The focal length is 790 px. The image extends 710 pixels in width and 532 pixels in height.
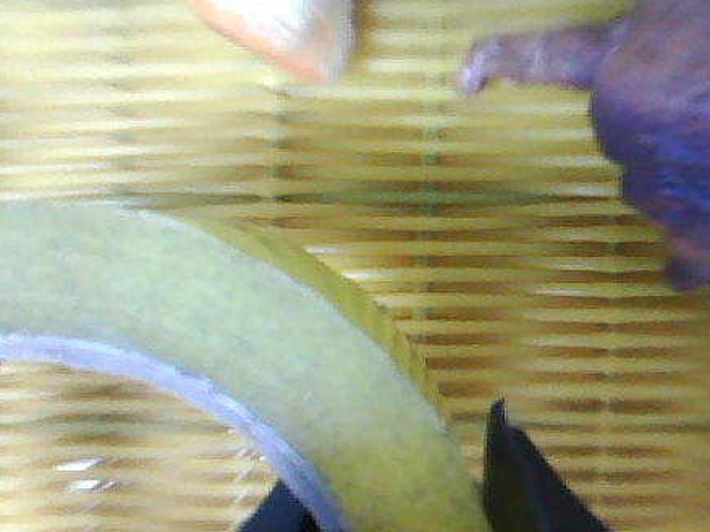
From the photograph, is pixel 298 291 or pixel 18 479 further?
pixel 18 479

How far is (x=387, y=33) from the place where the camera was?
169 mm

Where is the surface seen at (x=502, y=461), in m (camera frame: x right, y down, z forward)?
(0.019, 0.025, 0.102)

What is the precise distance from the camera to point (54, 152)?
7.08 inches

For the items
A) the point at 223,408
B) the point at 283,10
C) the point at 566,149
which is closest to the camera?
the point at 223,408

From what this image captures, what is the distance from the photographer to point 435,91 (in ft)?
0.556

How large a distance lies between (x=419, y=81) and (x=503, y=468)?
9.5cm

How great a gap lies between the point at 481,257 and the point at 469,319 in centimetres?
1.4

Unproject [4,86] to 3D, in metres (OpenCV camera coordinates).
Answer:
(-0.076, -0.039, 0.179)

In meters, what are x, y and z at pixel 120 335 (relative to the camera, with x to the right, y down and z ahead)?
(-0.024, 0.007, 0.082)

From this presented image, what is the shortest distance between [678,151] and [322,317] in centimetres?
8.3

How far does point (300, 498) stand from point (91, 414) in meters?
0.105

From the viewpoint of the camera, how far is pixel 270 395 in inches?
3.26

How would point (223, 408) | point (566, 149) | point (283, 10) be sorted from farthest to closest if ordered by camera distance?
1. point (566, 149)
2. point (283, 10)
3. point (223, 408)

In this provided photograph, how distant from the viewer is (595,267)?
16.8cm

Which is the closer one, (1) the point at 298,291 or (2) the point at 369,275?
(1) the point at 298,291

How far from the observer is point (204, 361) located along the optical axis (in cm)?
8.2

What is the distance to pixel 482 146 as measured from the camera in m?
0.169

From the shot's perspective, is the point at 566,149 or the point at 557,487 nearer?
the point at 557,487

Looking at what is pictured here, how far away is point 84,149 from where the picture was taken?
179 mm

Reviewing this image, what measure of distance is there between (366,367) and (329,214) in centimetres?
9.3

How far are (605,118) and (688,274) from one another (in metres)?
0.036

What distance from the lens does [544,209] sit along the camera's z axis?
16.9 centimetres
